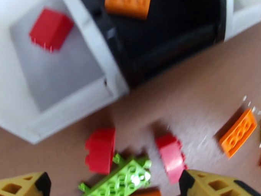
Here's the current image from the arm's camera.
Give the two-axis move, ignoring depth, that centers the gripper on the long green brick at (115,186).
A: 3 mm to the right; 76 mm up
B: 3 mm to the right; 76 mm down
B
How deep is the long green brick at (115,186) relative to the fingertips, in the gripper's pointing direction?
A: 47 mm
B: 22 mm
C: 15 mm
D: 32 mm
A
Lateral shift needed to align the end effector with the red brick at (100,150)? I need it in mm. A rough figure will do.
11 mm to the left
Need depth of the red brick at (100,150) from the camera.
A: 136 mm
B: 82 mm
A
